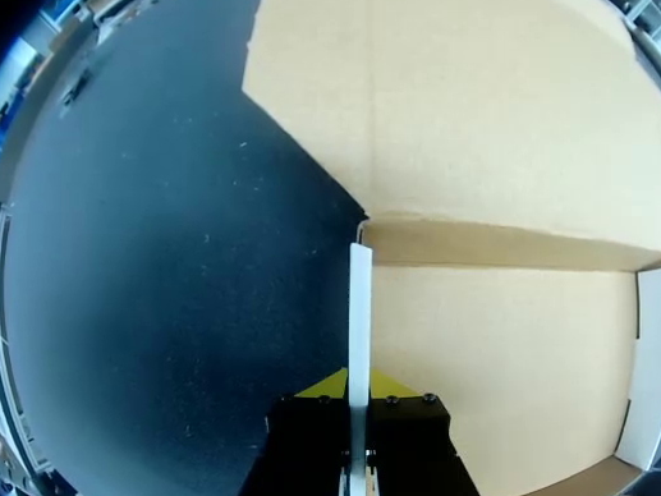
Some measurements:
The surface at (239, 194) — depth?
12.4 centimetres

Tell me how far into the scene the surface at (487, 453) sits, measured from the camera.
9.0 centimetres

Would the surface at (413, 237) be more than 4.3 centimetres from the camera in this shot?
Yes

Guess how far the surface at (330, 162) is from the lens.
11.9 centimetres

Does the gap between the lens and the surface at (129, 330) exceed 20 centimetres?
No

If you measured straight from the surface at (239, 194) to the surface at (330, 162) with a ruler, what would you get?
4.6 centimetres

Please tell me the depth of the surface at (207, 408) as seen from the camera.
10.6 centimetres

